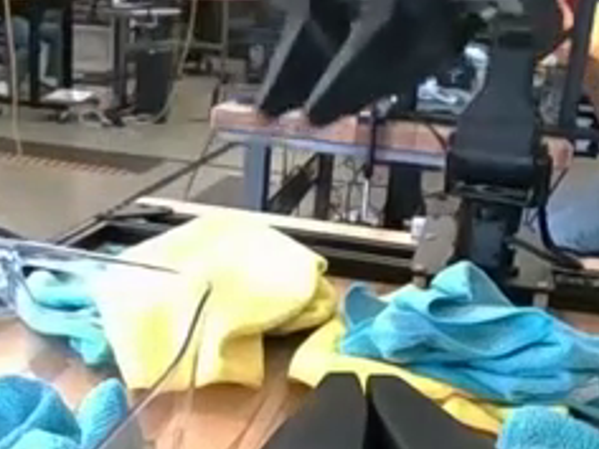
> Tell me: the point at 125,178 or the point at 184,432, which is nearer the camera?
The point at 184,432
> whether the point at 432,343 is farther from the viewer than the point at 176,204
No
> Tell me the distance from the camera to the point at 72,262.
590 mm
